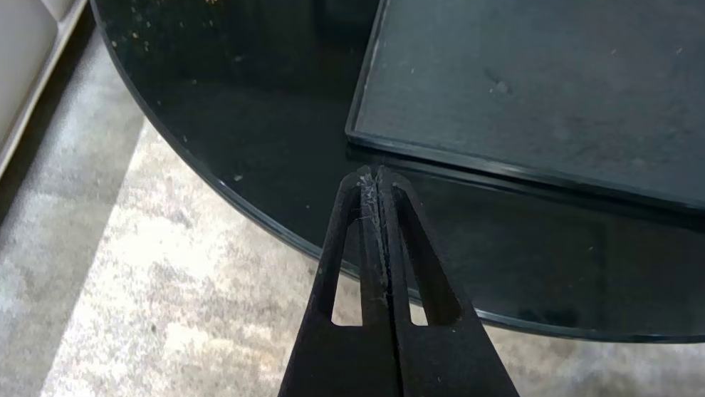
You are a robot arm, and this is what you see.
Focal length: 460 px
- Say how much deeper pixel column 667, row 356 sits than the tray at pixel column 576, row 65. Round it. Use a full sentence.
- Pixel column 667, row 356 is farther from the camera than the tray at pixel column 576, row 65 by 33 centimetres.
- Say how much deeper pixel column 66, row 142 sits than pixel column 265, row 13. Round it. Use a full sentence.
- Pixel column 66, row 142 is farther from the camera than pixel column 265, row 13 by 45 centimetres.
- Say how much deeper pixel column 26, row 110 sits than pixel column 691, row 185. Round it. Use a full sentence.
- Pixel column 26, row 110 is farther from the camera than pixel column 691, row 185 by 39 centimetres.
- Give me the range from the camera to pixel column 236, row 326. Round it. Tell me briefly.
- The depth of pixel column 236, row 326 is 71 centimetres.
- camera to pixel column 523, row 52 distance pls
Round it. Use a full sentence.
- From the lens, pixel column 523, row 52 is about 37 centimetres away.
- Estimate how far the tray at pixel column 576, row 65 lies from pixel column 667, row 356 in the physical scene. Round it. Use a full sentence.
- The distance from pixel column 667, row 356 to the tray at pixel column 576, row 65 is 56 centimetres.
